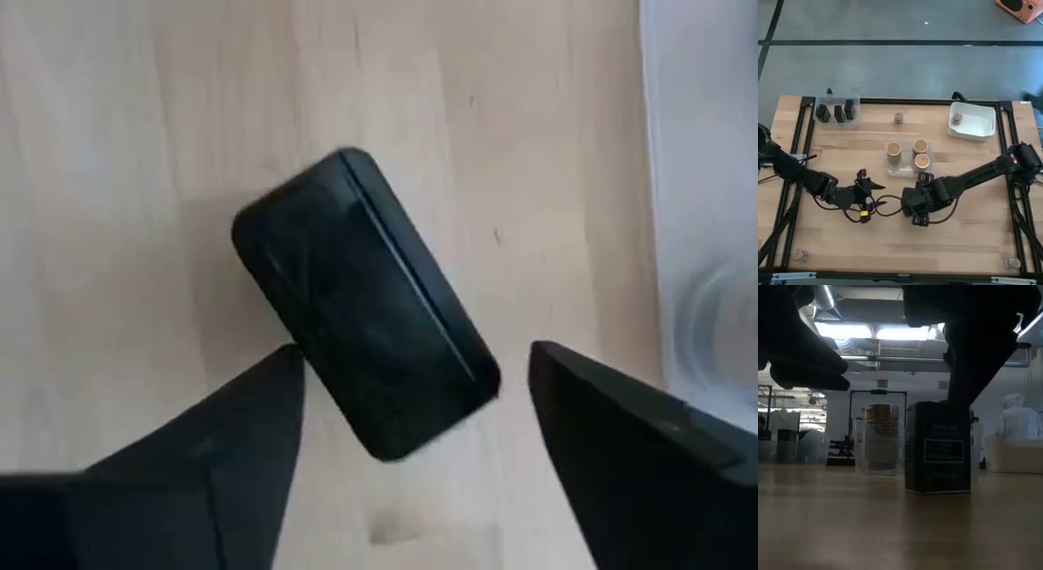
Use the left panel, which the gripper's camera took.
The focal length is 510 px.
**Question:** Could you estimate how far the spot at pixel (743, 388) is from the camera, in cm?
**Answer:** About 16.1 cm from the camera.

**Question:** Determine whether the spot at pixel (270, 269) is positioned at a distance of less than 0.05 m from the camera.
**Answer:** nope

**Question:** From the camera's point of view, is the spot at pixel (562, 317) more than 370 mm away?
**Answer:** nope

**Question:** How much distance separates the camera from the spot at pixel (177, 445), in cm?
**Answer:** Roughly 6.4 cm from the viewpoint.

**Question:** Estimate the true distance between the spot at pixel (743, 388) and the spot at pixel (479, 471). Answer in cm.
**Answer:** About 8.7 cm, straight-line.

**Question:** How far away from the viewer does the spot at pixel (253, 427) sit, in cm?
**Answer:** Estimated at 7.2 cm.

